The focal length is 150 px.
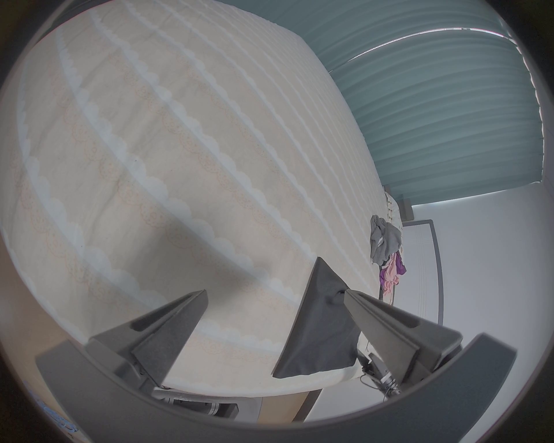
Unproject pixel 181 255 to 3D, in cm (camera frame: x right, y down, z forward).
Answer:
(-8.4, 2.9, 11.7)

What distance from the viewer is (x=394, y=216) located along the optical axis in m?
1.072

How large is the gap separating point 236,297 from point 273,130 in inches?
9.68

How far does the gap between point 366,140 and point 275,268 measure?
1.633m

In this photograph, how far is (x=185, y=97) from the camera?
0.125 metres

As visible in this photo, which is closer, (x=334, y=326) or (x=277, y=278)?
(x=277, y=278)

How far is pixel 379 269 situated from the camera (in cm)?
67.6

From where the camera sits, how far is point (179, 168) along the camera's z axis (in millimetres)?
123

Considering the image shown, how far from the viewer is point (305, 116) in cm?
31.2

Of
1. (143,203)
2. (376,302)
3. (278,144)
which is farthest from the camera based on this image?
(278,144)

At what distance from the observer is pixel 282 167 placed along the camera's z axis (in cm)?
22.5

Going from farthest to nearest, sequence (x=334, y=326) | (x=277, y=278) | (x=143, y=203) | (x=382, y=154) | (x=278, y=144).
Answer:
(x=382, y=154) > (x=334, y=326) > (x=278, y=144) > (x=277, y=278) > (x=143, y=203)

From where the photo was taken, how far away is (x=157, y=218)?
0.106 meters

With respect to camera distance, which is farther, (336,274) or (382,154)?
(382,154)

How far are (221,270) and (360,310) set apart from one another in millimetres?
125

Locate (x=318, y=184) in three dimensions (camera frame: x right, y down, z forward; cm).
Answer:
(8.7, -7.8, 29.6)

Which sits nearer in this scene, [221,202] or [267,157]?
[221,202]

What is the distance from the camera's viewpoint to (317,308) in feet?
0.736

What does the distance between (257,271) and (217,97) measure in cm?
23.1

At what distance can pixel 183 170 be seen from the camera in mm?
126

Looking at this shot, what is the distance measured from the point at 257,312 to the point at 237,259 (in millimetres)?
71

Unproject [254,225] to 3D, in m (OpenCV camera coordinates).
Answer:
(-0.027, 0.004, 0.176)

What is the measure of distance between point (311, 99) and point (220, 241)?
46.3 cm
